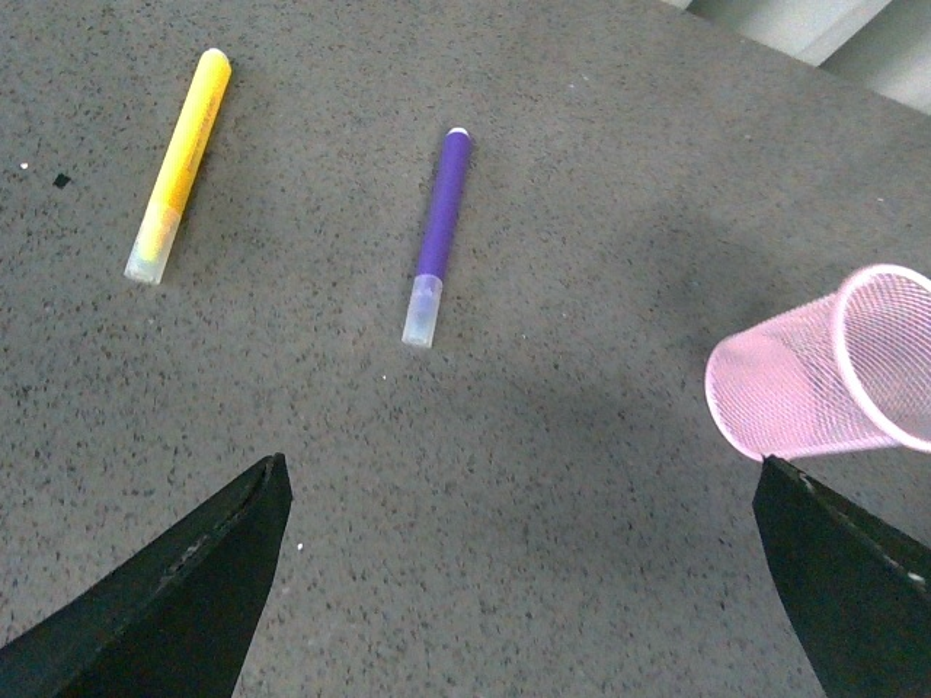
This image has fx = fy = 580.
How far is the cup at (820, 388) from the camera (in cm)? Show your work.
Real size ≈ 7.5 cm
Edge pixels: (815, 299), (824, 454)
Size in pixels = √((824 - 815)² + (454 - 299)²) = 155 px
Depth = focal length · real size / size in pixels = 580 · 7.5 / 155 = 28.1 cm
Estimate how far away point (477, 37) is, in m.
0.376
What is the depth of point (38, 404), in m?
0.241
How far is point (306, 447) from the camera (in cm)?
26.6
